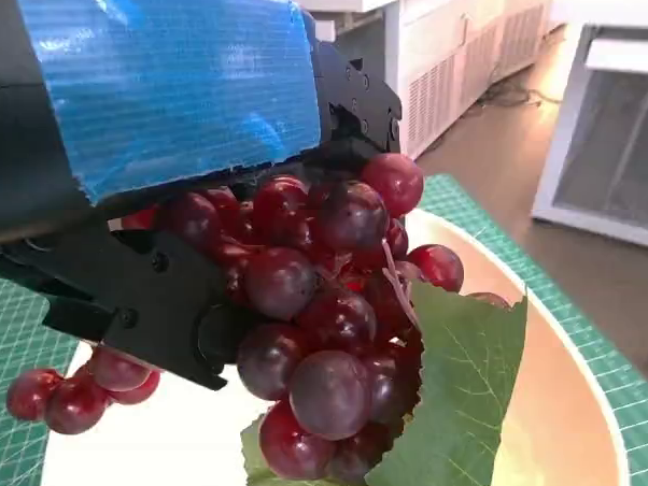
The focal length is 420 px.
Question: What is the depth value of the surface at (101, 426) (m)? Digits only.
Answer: 0.194

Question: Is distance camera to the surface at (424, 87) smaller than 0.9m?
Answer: No

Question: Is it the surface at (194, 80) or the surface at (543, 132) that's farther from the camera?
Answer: surface at (543, 132)

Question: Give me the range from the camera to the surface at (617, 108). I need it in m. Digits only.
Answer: 1.195

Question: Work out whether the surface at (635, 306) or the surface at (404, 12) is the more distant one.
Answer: surface at (404, 12)

